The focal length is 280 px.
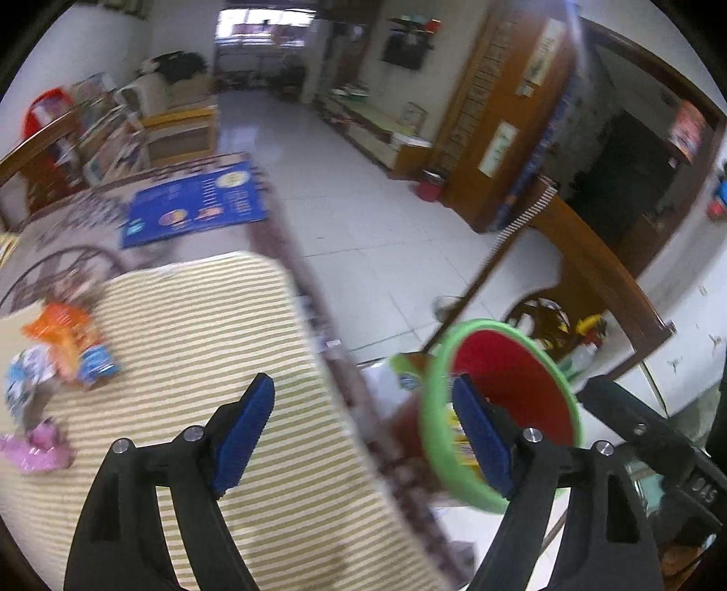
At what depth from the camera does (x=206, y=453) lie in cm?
6.6

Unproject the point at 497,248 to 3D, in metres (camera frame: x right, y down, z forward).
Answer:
(0.287, -0.124, 0.543)

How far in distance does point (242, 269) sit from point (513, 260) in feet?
7.59

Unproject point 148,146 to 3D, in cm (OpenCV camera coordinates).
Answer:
(-148.2, -109.7, 124.9)

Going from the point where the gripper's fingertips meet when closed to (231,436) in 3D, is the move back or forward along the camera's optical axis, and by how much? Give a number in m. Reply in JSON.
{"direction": "back", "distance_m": 0.058}

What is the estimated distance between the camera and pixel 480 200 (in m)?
2.08

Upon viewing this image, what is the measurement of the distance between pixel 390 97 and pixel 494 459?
350.0 centimetres

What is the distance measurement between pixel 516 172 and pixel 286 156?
200.4 centimetres

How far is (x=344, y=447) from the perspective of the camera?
0.821ft

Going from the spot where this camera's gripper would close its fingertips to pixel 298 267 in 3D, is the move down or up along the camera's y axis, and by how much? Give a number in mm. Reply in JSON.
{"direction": "up", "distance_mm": 90}

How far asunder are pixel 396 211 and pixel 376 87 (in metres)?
2.09

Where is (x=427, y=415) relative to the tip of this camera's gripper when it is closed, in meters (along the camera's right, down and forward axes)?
(0.060, 0.068, 0.114)

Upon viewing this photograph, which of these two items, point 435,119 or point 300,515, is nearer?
point 300,515

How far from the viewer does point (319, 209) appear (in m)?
1.80

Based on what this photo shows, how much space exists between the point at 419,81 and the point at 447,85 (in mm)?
416

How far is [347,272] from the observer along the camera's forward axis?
148.7 centimetres

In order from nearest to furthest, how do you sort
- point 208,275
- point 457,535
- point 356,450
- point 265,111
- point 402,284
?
point 356,450
point 208,275
point 457,535
point 402,284
point 265,111

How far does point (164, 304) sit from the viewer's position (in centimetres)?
28.6

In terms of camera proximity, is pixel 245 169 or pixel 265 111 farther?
pixel 265 111

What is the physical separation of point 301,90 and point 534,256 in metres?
4.36

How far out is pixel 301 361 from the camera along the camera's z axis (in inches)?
11.66

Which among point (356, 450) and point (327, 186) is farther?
point (327, 186)

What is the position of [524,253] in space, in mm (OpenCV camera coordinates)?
(1506, -494, 2283)

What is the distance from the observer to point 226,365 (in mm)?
269

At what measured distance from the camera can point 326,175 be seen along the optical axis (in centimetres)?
215.4

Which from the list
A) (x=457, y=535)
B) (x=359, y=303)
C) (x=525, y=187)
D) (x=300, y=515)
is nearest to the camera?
(x=300, y=515)

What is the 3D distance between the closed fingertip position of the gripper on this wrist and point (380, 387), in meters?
0.41
